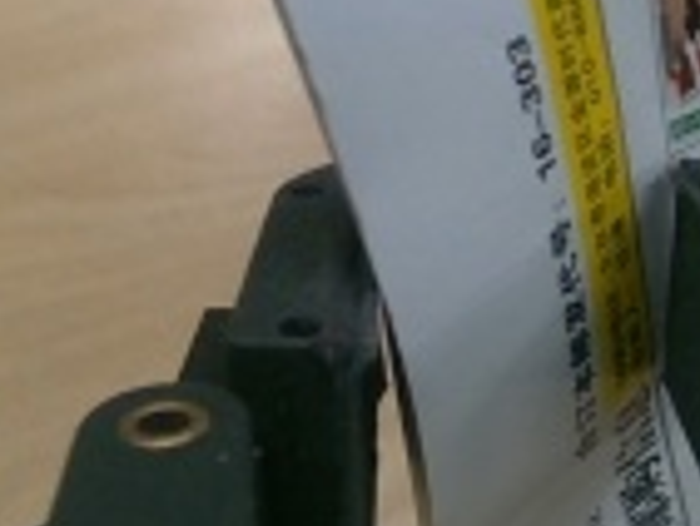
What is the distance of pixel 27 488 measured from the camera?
192mm

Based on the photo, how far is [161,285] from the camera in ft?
0.741

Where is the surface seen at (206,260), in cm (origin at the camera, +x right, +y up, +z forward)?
(-3.0, 0.1, 23.2)

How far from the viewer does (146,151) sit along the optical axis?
0.252 meters

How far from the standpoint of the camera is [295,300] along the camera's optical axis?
8.5 cm

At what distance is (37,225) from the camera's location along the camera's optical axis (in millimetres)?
233

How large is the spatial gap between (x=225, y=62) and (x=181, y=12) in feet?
0.077

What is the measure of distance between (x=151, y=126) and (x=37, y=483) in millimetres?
96

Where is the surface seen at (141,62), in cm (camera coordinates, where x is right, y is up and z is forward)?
(-5.2, 5.1, 27.3)

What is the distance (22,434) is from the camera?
0.199 metres

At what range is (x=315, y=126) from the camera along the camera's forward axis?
0.266 m

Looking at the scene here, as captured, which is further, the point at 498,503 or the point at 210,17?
the point at 210,17

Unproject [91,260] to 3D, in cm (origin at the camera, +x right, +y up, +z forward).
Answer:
(-5.3, 0.1, 22.8)

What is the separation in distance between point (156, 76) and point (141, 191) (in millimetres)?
40

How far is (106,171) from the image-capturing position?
24.6 cm

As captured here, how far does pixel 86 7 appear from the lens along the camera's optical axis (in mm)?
286

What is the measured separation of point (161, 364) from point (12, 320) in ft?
0.101

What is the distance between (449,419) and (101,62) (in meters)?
0.207
